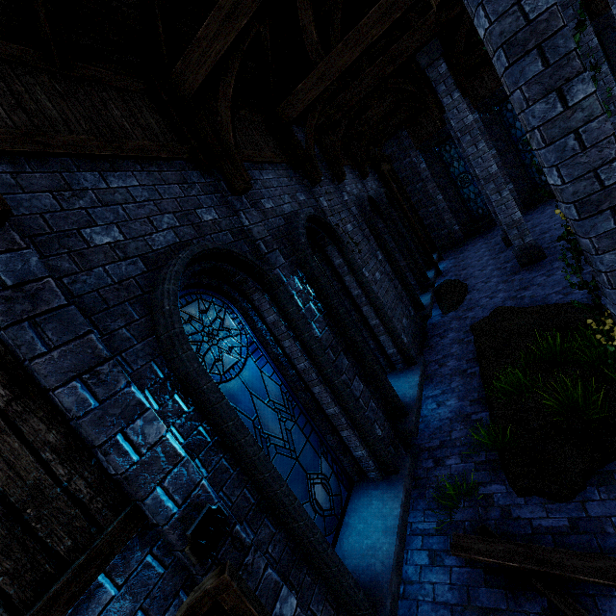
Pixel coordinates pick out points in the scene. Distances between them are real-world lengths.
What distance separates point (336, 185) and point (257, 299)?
18.9 ft

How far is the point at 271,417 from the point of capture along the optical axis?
13.1ft

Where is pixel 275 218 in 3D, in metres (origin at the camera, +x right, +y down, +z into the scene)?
(-0.55, -1.53, 5.29)

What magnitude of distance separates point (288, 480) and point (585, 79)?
16.3ft

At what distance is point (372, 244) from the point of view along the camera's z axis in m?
8.90

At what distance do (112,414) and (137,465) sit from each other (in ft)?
1.33

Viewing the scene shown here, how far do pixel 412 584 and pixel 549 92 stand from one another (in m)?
5.43

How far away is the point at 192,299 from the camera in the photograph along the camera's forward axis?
3.76 meters

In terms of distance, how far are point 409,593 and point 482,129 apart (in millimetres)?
18420

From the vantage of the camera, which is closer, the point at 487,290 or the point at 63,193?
the point at 63,193

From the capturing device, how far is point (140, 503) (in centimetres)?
219

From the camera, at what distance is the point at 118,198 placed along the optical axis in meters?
3.05

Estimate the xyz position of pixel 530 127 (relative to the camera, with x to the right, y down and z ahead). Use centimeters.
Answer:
(213, -173, 295)

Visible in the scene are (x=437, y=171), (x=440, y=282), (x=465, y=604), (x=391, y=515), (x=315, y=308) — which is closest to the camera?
(x=465, y=604)

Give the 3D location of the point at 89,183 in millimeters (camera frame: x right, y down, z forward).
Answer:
(-2040, -1161, 2869)

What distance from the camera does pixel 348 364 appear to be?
509cm

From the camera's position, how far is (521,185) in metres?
15.7

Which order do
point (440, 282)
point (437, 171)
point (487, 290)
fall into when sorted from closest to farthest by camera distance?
point (487, 290), point (440, 282), point (437, 171)

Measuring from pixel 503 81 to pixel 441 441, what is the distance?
5.23 metres

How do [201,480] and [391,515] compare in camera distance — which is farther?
[391,515]

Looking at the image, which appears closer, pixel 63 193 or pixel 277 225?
pixel 63 193

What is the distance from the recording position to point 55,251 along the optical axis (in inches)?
95.0

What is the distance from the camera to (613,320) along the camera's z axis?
11.8 feet
